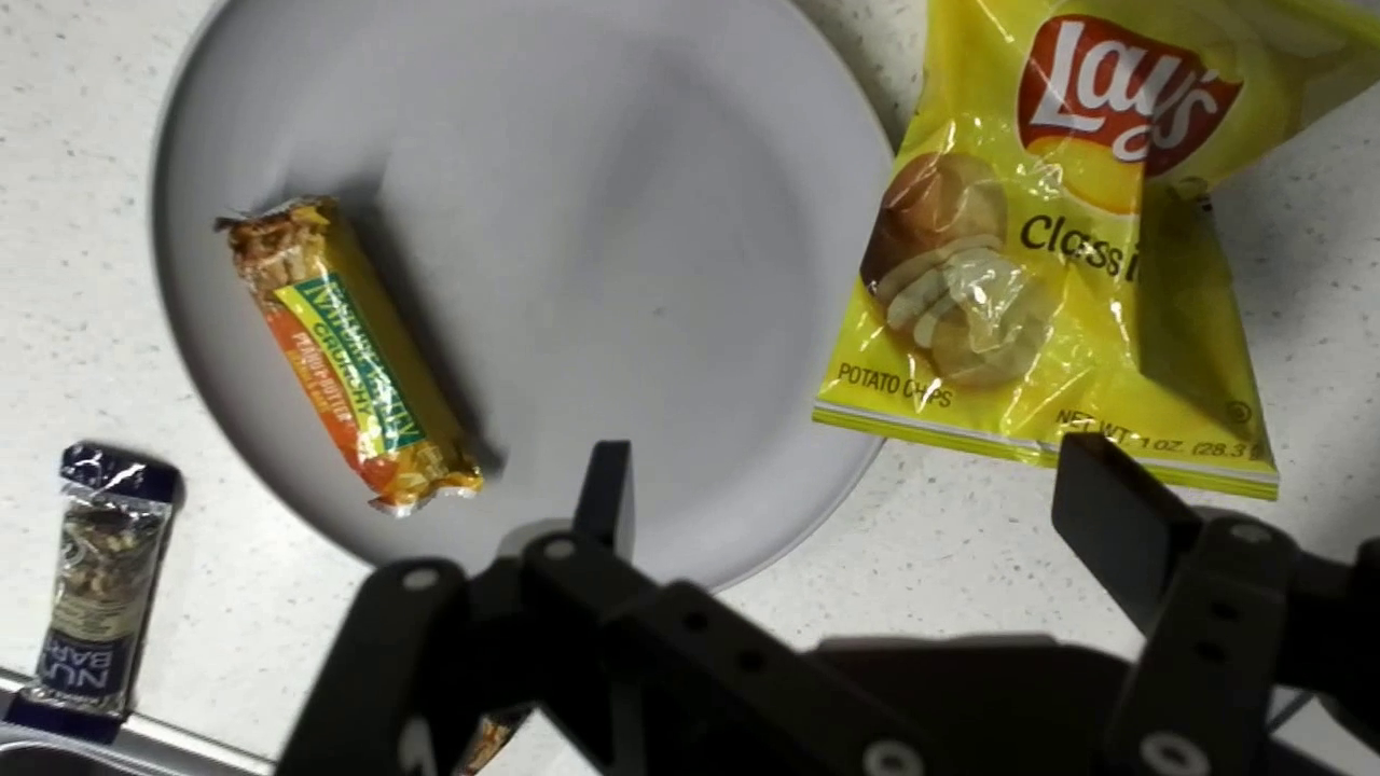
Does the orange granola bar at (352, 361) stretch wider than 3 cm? Yes
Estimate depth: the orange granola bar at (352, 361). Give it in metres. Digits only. 0.271
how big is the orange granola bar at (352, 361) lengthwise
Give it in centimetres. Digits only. 11.7
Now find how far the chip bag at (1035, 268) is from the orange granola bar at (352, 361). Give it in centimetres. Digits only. 22.1
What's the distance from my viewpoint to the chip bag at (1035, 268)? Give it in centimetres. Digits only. 21.8
